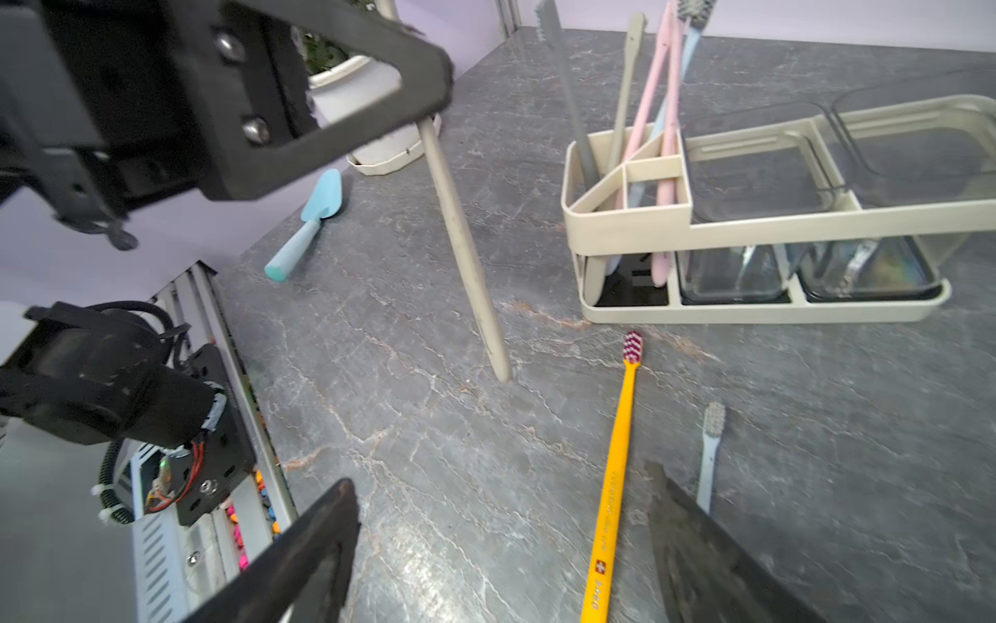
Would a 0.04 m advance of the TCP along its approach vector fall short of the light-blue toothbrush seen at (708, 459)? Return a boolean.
true
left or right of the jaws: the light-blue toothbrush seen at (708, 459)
right
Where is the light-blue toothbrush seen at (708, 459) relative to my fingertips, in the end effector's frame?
right: 0.129 m; down: 0.091 m; forward: 0.093 m
